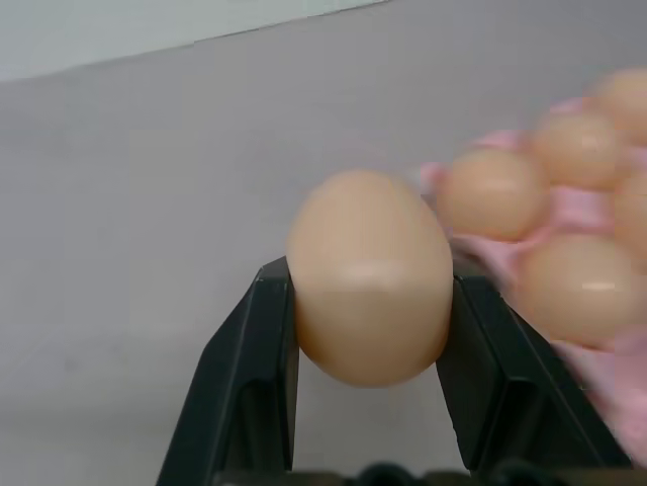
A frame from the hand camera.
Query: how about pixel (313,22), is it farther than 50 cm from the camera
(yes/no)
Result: No
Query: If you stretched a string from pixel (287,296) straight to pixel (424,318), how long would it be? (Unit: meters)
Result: Approx. 0.025 m
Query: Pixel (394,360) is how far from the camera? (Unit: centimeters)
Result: Approx. 7.4 cm
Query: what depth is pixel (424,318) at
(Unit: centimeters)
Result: Approx. 7.3 cm
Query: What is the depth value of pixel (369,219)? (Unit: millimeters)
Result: Approx. 78 mm
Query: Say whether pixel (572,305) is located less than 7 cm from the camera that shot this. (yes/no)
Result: No
